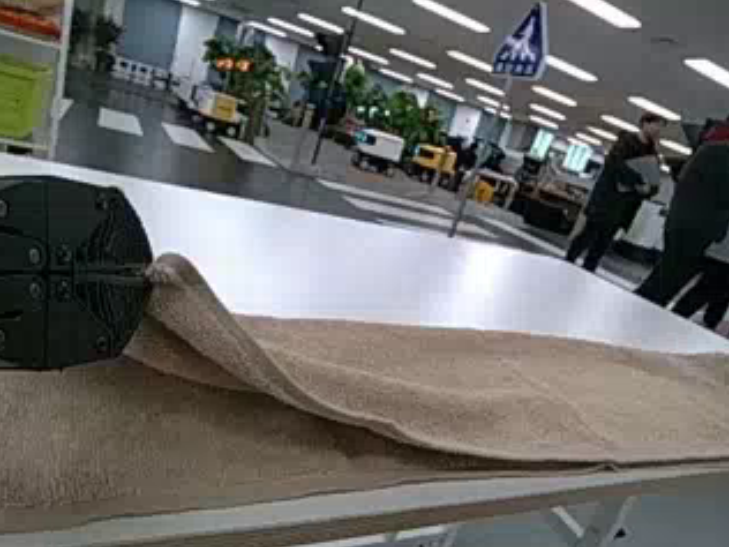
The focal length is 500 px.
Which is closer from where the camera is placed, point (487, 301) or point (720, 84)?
point (487, 301)

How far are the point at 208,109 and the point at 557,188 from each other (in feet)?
16.175

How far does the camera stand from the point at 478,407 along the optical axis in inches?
13.96

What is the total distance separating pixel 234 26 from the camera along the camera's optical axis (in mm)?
6897

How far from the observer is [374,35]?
22.523 feet

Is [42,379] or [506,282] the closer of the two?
[42,379]

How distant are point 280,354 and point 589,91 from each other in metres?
7.375

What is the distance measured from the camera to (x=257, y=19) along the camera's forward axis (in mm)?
6861

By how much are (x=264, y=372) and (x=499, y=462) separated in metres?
0.163

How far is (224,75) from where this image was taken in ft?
22.341

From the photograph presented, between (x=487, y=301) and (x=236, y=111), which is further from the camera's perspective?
(x=236, y=111)

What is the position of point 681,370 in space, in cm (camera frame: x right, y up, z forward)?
(34.7, -10.7, 58.0)

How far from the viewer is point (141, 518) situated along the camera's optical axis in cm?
19.1

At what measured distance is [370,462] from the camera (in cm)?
27.2

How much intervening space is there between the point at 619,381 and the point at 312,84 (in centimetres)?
693.1

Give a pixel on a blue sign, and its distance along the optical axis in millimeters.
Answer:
(520, 42), 3516 millimeters

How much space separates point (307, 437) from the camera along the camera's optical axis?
27.3 cm

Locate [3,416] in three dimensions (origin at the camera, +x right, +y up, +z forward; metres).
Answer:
(-0.163, -0.065, 0.211)
